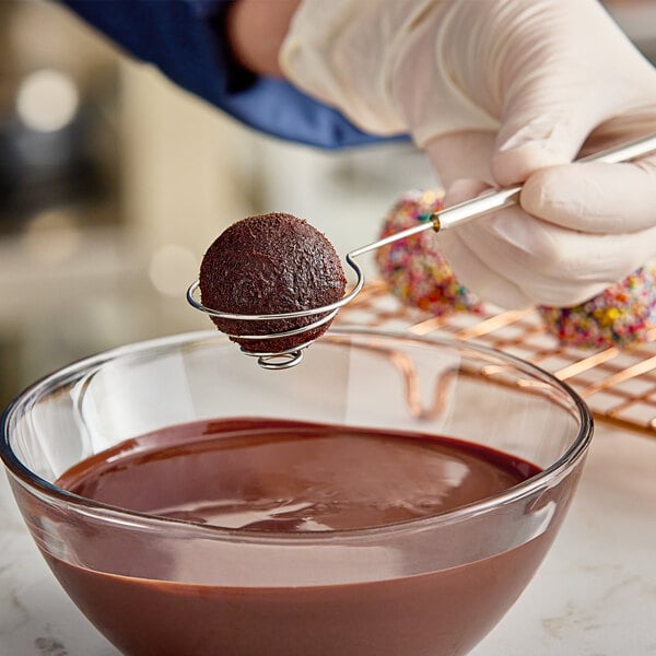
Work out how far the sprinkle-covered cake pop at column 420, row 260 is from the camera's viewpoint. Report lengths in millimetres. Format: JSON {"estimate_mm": 560}
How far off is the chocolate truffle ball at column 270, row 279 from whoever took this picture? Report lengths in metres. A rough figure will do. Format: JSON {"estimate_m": 0.38}
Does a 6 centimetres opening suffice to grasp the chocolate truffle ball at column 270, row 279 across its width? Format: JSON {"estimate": true}
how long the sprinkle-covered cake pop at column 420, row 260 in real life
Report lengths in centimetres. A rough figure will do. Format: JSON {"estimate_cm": 4}
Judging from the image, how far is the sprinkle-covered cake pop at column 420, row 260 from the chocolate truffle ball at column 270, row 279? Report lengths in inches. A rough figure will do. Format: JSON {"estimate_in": 7}
